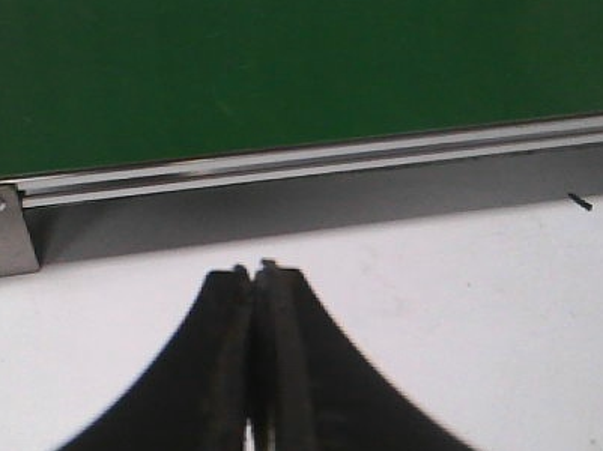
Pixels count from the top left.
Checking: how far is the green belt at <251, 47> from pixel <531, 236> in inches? Roughly 7 inches.
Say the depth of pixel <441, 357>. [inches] Roughly 13 inches.
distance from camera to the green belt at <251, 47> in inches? Roughly 13 inches.
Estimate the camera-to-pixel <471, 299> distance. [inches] Roughly 14 inches.
